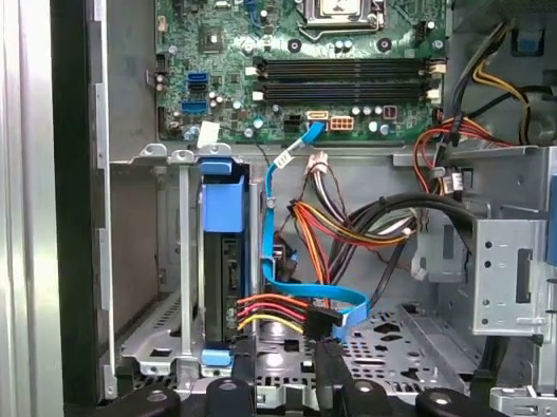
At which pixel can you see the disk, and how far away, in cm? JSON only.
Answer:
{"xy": [229, 277], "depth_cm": 23.5}

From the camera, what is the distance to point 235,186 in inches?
8.90

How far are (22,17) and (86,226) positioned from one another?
0.284m

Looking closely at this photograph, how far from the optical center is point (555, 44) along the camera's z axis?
0.357 meters

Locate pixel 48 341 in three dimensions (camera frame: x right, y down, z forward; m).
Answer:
(-0.227, 0.131, 0.401)

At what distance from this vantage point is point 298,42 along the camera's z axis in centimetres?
35.2

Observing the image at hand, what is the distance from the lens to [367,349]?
30.2 cm

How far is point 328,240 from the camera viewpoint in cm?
38.5

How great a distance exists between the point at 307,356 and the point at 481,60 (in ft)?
0.859

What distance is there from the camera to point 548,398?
0.738 ft

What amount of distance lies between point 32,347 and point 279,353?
11.10 inches

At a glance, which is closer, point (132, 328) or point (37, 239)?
point (132, 328)

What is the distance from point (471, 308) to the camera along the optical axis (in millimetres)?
227

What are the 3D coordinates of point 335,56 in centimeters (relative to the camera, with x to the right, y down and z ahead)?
(4.8, -12.9, 35.4)

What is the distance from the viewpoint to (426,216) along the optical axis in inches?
12.70

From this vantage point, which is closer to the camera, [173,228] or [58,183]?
[58,183]

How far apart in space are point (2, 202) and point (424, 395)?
1.361 ft

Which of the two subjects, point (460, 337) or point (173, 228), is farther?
point (173, 228)
